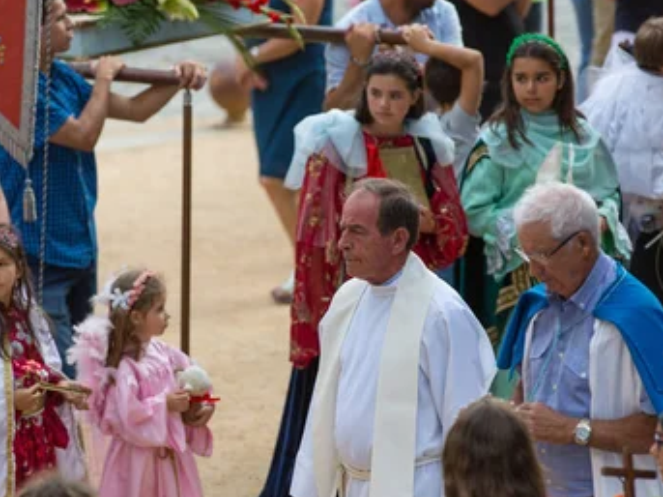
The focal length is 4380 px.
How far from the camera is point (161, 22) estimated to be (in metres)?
17.7

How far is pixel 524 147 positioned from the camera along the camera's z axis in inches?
653

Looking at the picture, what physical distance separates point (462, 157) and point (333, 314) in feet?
12.5

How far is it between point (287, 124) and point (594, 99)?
6.14 metres

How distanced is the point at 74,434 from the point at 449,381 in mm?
2559

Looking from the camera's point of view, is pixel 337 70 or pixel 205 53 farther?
pixel 205 53

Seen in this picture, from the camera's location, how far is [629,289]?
43.2 ft

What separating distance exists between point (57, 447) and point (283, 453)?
201cm

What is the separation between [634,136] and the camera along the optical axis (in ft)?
57.9

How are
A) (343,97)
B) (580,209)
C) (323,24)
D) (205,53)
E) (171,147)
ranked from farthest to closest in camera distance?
(205,53) → (171,147) → (323,24) → (343,97) → (580,209)

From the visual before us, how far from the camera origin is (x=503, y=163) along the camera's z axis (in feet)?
54.6

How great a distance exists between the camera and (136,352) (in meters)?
15.6

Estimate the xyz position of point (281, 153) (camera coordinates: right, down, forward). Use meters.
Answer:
(-0.28, -0.52, 24.11)

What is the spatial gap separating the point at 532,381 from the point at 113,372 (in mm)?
2388

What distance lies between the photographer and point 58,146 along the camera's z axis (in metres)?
17.4

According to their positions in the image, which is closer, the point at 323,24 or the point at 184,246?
the point at 184,246

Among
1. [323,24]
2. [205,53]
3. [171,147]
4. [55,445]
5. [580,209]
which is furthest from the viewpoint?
[205,53]

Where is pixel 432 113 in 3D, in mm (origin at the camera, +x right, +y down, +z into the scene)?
(391, -527, 17048)

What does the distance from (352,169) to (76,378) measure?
1.73 m

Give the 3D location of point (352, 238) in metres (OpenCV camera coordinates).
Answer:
(0.07, -0.03, 13.51)

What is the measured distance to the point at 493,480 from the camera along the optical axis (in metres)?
10.6

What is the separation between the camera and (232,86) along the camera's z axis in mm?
34595

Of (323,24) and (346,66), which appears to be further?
(323,24)
